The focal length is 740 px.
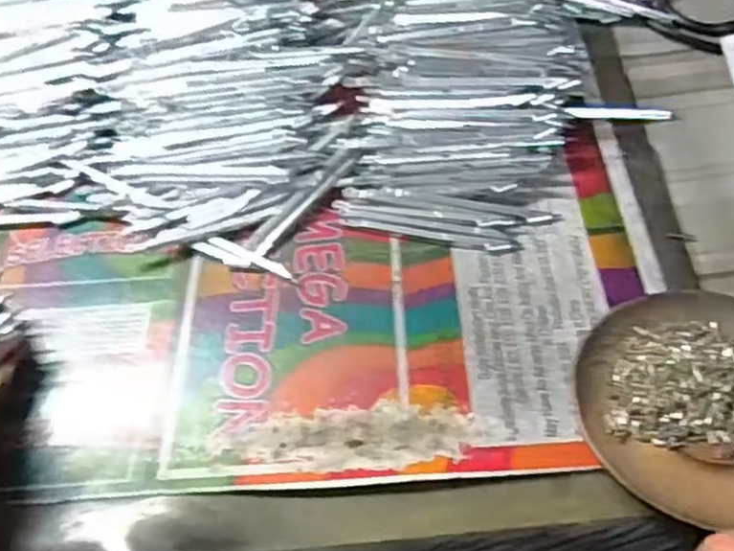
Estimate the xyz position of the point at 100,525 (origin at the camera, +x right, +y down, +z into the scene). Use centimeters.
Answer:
(-10.8, 10.2, 30.6)

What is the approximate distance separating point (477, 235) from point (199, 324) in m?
0.148

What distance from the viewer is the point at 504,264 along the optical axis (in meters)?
0.378

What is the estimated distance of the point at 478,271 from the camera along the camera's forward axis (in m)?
0.376

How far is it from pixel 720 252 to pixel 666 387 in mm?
102

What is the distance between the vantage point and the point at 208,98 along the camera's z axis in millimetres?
433

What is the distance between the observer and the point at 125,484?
32.0 cm

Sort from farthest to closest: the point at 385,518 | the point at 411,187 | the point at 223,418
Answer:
the point at 411,187
the point at 223,418
the point at 385,518

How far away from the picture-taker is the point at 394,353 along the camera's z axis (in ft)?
1.150

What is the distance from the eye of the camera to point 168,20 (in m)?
0.475

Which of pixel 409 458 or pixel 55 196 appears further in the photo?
pixel 55 196

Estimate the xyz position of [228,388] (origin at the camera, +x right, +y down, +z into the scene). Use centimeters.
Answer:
(-6.4, 5.2, 34.6)

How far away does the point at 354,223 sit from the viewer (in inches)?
15.79

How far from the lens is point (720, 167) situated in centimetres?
41.0

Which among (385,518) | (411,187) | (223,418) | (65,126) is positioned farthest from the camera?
(65,126)

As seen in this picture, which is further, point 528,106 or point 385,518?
point 528,106

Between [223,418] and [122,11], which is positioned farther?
[122,11]

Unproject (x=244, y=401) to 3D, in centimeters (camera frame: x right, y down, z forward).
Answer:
(-5.6, 5.7, 34.1)

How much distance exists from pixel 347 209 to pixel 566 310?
0.128 metres

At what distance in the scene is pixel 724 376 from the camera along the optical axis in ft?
1.015

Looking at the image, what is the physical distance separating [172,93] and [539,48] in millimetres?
212

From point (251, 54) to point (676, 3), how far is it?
293 millimetres

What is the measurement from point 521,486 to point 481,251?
128 millimetres
